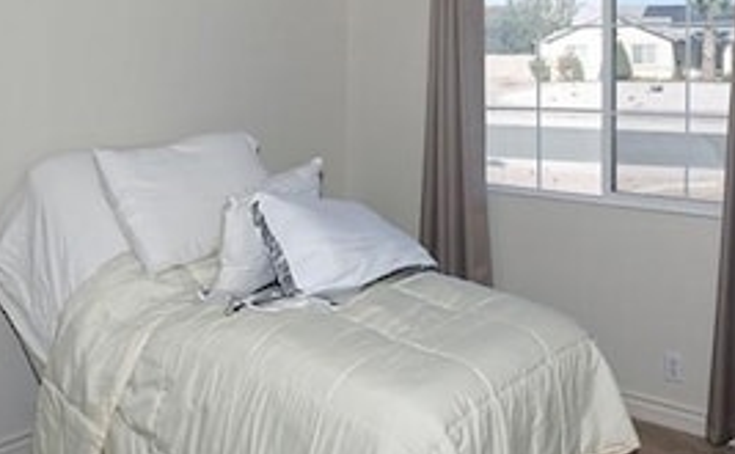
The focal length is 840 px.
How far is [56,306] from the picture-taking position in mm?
2863

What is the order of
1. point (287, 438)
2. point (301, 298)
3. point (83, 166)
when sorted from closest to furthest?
point (287, 438) → point (301, 298) → point (83, 166)

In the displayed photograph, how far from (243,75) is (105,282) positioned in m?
1.38

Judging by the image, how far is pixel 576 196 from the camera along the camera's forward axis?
355 centimetres

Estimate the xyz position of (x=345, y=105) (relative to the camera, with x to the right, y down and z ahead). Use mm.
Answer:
(-103, -635, 4329)

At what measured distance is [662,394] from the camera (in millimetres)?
3410

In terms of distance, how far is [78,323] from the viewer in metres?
2.72

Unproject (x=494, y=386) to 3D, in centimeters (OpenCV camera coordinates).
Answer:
(32, 38, 210)

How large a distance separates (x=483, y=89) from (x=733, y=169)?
1162 millimetres

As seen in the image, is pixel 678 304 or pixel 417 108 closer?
pixel 678 304

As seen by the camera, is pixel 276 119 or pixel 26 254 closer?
pixel 26 254

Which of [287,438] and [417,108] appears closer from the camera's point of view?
[287,438]

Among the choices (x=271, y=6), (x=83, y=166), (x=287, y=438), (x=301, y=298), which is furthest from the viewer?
(x=271, y=6)

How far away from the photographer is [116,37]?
11.1ft

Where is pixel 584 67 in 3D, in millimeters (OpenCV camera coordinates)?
(942, -691, 3492)

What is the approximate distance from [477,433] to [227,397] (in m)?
0.66

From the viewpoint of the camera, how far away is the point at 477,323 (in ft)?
7.73

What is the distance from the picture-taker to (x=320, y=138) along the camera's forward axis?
422cm

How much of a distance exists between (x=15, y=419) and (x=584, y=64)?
261cm

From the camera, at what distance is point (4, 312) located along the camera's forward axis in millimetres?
3159

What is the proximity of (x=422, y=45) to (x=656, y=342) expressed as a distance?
1.73 meters

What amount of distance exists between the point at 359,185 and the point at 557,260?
119cm

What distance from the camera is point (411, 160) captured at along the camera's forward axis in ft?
13.6
